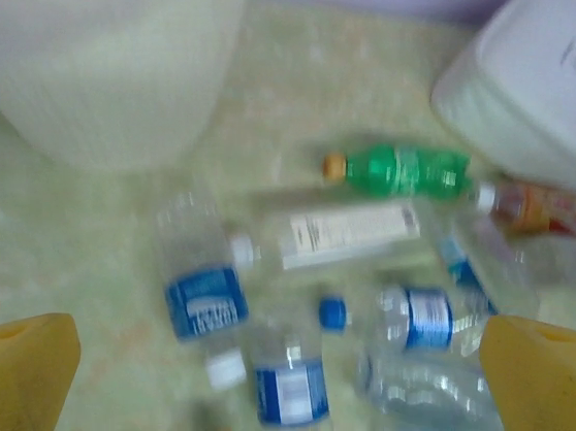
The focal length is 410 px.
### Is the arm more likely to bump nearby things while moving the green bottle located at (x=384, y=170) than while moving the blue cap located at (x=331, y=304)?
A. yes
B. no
A.

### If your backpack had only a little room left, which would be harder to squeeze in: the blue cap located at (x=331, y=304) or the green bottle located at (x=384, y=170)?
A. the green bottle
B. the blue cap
A.

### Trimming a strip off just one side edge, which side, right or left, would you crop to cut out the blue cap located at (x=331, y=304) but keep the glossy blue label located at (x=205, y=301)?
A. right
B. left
A.

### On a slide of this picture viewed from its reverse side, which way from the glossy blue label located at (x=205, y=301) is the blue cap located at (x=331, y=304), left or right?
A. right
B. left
B.

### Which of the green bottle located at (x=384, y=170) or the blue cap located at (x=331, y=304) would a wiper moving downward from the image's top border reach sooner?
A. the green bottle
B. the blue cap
A.

